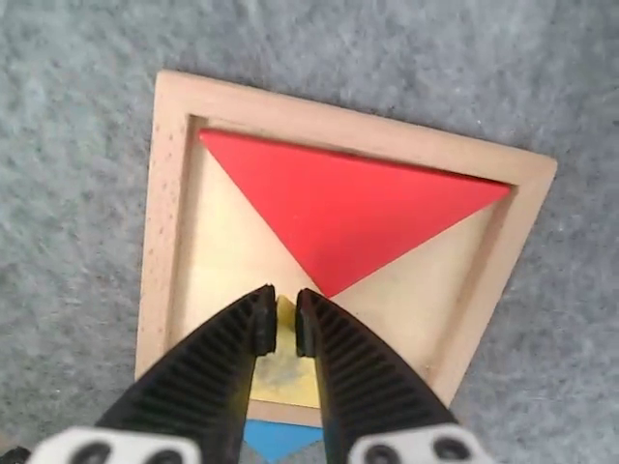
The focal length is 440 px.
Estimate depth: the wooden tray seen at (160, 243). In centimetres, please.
14.7
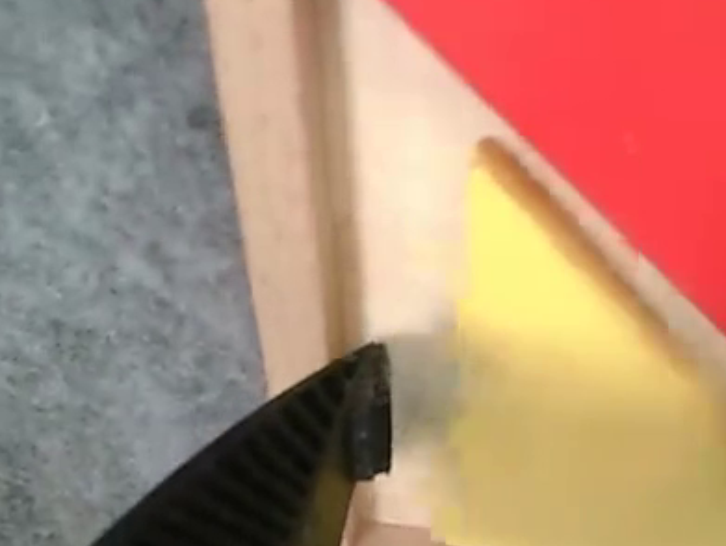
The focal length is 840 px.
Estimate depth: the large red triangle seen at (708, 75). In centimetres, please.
9.1
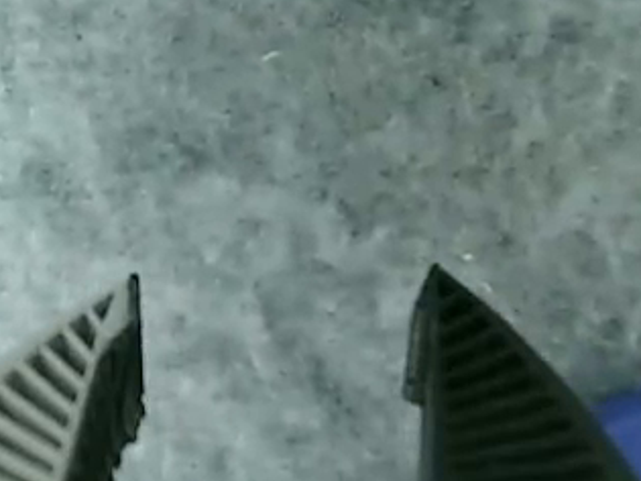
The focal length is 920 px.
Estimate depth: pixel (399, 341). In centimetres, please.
13.8
